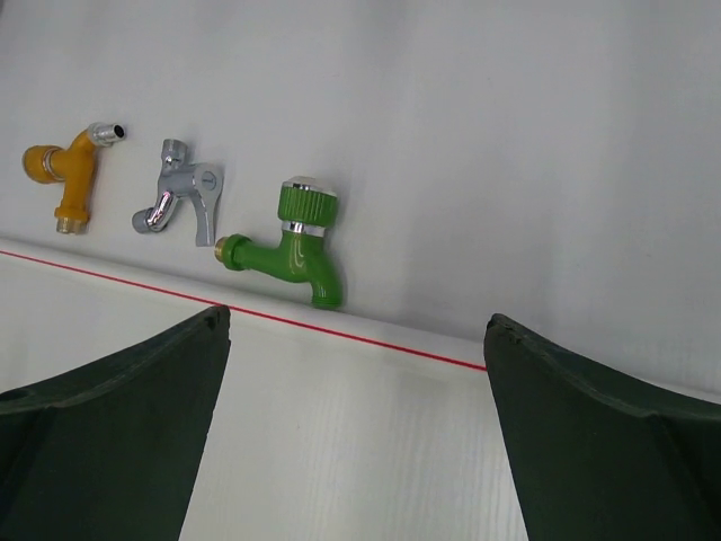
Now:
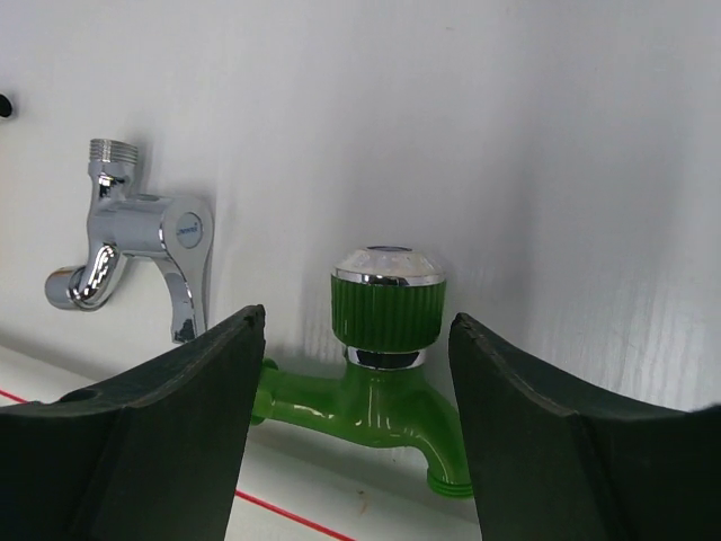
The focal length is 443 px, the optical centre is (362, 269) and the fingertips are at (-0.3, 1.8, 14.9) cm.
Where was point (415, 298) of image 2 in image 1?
[319, 198]
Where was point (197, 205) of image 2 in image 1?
[213, 168]
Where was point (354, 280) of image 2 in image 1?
[290, 186]
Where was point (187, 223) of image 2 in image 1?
[207, 177]
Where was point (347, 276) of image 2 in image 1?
[287, 184]
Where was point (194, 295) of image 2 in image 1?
[209, 216]
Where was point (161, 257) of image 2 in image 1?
[193, 193]
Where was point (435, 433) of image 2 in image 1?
[320, 273]
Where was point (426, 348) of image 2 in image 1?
[324, 228]
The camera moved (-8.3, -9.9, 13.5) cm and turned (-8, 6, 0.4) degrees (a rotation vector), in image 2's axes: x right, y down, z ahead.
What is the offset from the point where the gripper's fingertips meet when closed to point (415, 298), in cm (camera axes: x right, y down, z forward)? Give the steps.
Match in image 1: (319, 198)
Lens distortion: small
With the camera's turn undone = (319, 198) rotated by (8, -6, -0.4) degrees = (268, 131)
Disparity in y = 131 − 298 = -167 px
Pixels from centre = 131 − 269 = -138 px
Depth = (focal length × move down − pixels from centre × move ahead) ÷ disparity = (443 × (-9.9) − (-138) × 13.5) ÷ (-167) = (-4385.7 − (-1863)) ÷ (-167) = -2522.7 ÷ (-167) = 15.1 cm
Right of the camera = (x − centre x) × depth ÷ focal length = (415 − 362) × 15.1 ÷ 443 = 1.8 cm
Down from the camera = (y − centre y) × depth ÷ focal length = (298 − 269) × 15.1 ÷ 443 = 1.0 cm
Offset = (right, down, depth) − fingertips = (1.8, 1.0, 15.1) − (-0.3, 1.8, 14.9) = (2.1, -0.8, 0.2) cm
Between the fingers? maybe
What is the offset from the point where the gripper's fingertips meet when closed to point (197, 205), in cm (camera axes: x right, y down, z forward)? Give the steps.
Match in image 1: (213, 168)
Lens distortion: small
With the camera's turn undone = (213, 168) rotated by (8, -6, -0.4) degrees = (150, 96)
Disparity in y = 96 − 205 = -109 px
Pixels from centre = 96 − 269 = -173 px
Depth = (focal length × move down − pixels from centre × move ahead) ÷ disparity = (443 × (-9.9) − (-173) × 13.5) ÷ (-109) = (-4385.7 − (-2335.5)) ÷ (-109) = -2050.2 ÷ (-109) = 18.8 cm
Right of the camera = (x − centre x) × depth ÷ focal length = (197 − 362) × 18.8 ÷ 443 = -7.0 cm
Down from the camera = (y − centre y) × depth ÷ focal length = (205 − 269) × 18.8 ÷ 443 = -2.7 cm
Offset = (right, down, depth) − fingertips = (-7.0, -2.7, 18.8) − (-0.3, 1.8, 14.9) = (-6.7, -4.5, 3.9) cm
Between the fingers? no
